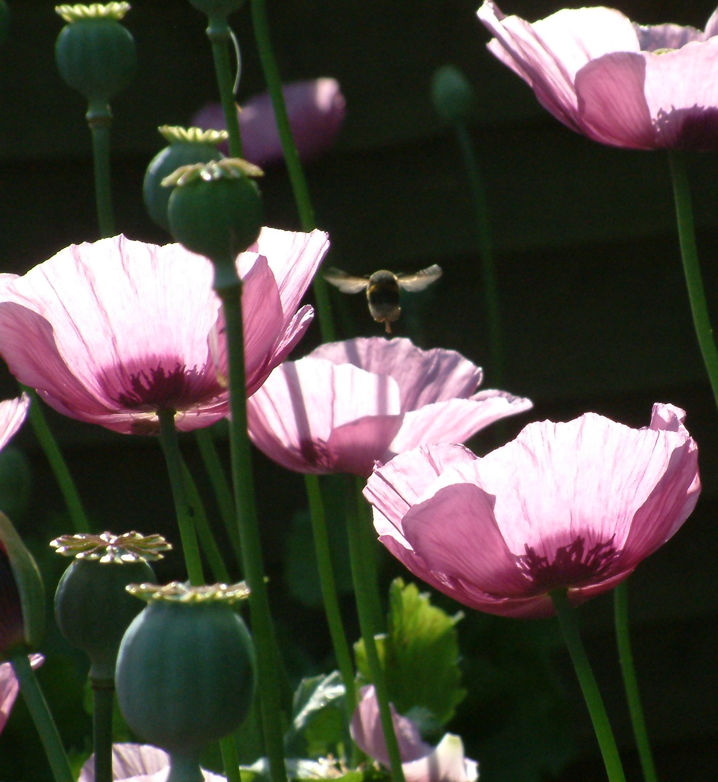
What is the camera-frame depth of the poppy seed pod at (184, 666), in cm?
148.8
